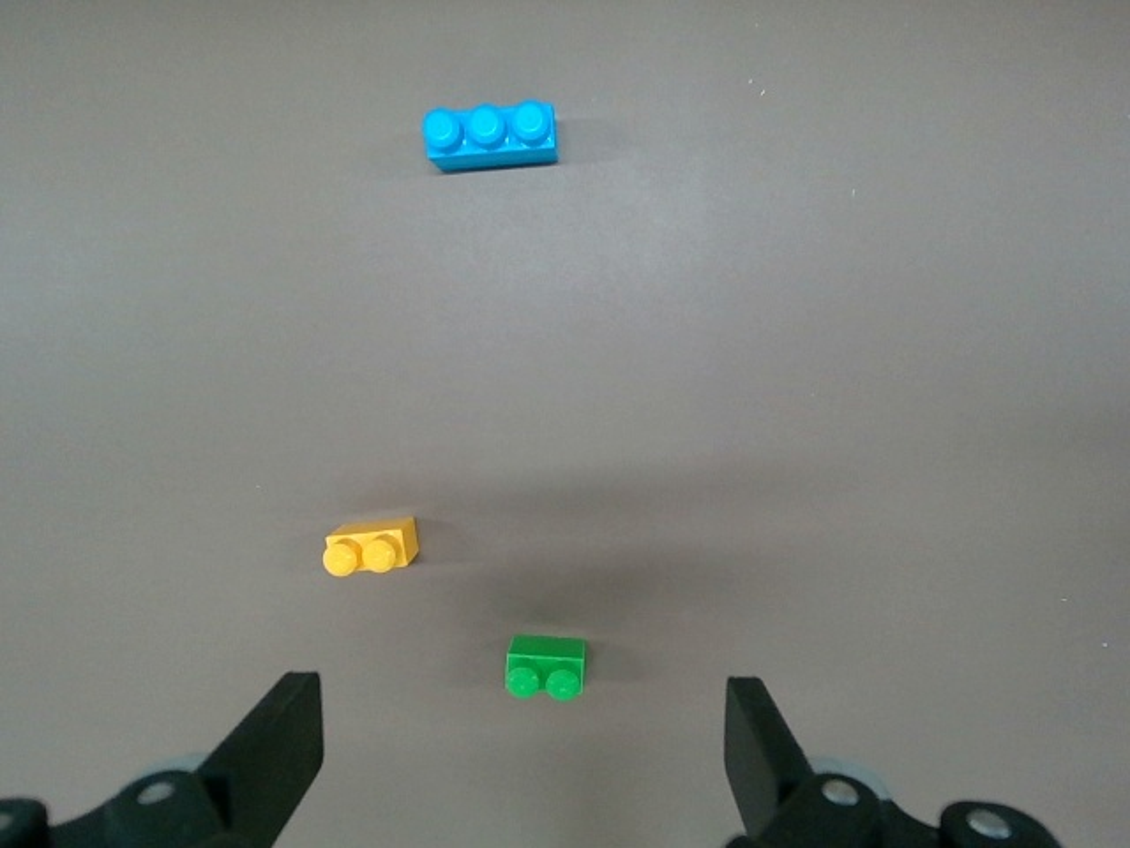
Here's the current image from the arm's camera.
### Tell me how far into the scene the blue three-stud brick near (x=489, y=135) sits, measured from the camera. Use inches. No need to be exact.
19 inches

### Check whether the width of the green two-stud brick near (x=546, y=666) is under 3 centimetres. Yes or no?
no

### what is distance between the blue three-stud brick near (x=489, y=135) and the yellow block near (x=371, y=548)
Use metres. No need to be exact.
0.32 metres

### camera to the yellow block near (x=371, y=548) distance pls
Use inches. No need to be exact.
21 inches

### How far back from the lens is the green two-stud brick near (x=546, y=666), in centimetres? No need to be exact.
54 centimetres

